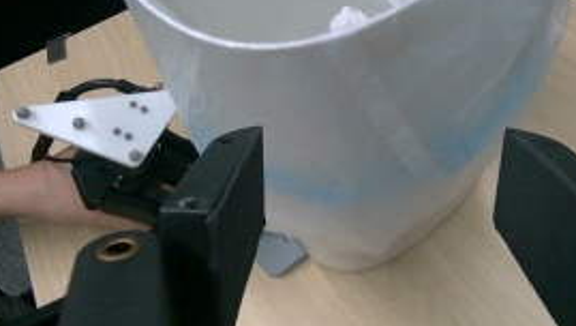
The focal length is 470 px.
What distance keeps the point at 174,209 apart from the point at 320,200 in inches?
6.40

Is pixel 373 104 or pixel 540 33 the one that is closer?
pixel 373 104

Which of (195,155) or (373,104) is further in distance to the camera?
(195,155)

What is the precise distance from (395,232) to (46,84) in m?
0.460

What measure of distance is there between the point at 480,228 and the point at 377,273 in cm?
8.7

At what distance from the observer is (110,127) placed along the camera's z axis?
0.285 meters

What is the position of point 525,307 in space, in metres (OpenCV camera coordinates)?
(0.165, 0.100, 0.315)

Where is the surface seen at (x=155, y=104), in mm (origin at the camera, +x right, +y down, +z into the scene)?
(-83, -38, 300)

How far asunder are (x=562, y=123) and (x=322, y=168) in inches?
11.38

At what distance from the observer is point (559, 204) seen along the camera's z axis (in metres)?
0.075

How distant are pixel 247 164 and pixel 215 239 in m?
0.021

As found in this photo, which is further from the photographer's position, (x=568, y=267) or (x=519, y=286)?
(x=519, y=286)

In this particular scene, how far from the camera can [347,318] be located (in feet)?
1.112

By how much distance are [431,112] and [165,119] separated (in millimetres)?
176

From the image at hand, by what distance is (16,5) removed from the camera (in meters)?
1.167

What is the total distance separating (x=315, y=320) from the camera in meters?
0.344

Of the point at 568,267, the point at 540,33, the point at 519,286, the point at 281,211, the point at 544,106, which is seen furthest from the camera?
the point at 544,106

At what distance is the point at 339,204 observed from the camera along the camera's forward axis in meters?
0.230

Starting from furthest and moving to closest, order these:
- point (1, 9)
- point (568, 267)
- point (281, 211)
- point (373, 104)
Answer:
point (1, 9)
point (281, 211)
point (373, 104)
point (568, 267)

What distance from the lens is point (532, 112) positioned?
1.306 ft

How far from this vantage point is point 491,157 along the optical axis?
0.809 ft

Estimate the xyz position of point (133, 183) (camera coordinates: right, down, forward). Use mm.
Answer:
(-104, 13, 332)

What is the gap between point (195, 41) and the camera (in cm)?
16.6
